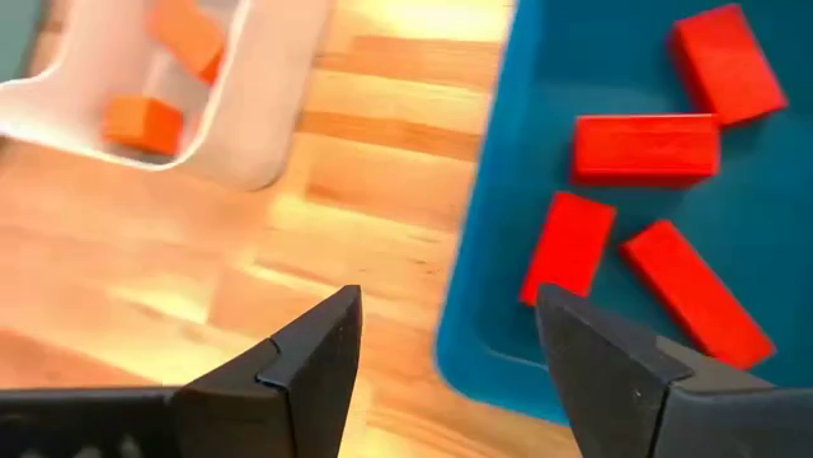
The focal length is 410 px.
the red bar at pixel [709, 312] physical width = 26 mm
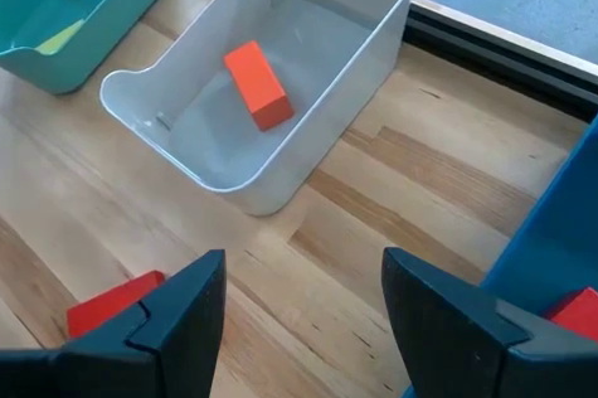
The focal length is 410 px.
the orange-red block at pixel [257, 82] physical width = 29 mm
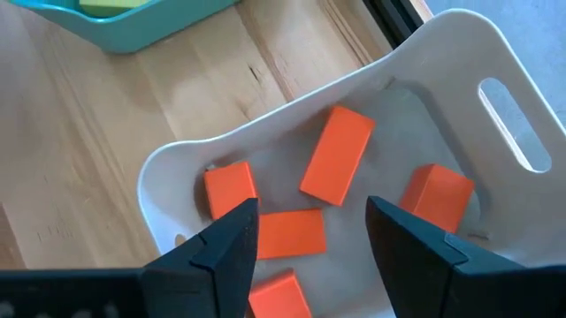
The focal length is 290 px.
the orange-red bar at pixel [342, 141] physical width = 28 mm
